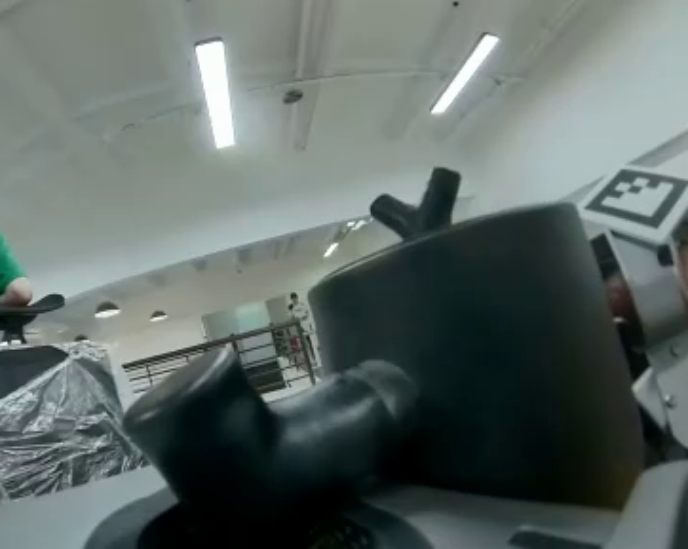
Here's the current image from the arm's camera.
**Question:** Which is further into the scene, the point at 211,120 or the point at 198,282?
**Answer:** point at 198,282

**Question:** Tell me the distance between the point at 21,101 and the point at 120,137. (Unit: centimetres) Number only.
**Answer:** 121

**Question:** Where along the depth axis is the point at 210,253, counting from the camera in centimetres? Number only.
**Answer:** 355

